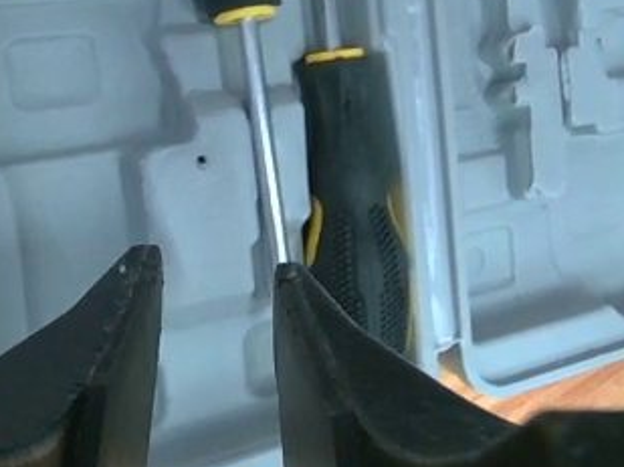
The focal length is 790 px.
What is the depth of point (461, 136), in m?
0.224
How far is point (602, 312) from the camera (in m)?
0.232
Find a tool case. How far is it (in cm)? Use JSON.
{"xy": [572, 47], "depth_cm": 22.7}
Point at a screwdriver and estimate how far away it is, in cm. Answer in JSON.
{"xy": [356, 253], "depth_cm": 18.9}
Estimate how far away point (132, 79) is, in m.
0.183
